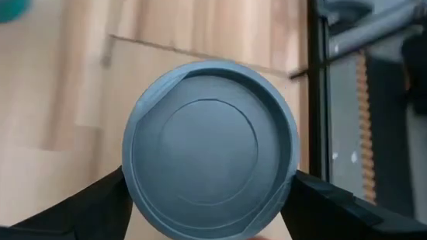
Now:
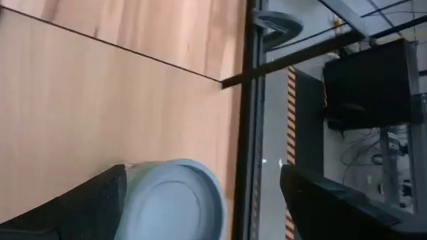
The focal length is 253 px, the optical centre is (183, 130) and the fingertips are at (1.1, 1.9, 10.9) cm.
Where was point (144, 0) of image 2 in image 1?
[210, 9]
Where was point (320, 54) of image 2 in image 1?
[396, 31]
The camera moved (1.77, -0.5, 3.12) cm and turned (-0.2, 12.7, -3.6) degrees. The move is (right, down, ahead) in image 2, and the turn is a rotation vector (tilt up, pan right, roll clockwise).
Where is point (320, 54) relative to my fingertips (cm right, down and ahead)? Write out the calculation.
Same point in image 1: (396, 31)
Lens distortion: small
Corrected for the turn = (396, 31) rotated by (0.2, -12.7, 3.6) degrees = (319, 54)
Disparity in x = 319 - 320 = -1 px, too small to triangulate
Depth by eye ≈ 19.2 cm
Right of the camera = (x - centre x) · depth / focal length = (320 - 183) · 19.2 / 253 = 10.4 cm
Down from the camera = (y - centre y) · depth / focal length = (54 - 130) · 19.2 / 253 = -5.8 cm
From the fingertips = (right, down, depth) - fingertips = (10.4, -5.8, 19.2) - (1.1, 1.9, 10.9) = (9.3, -7.7, 8.3) cm
Would closing now pinch that exact spot? no
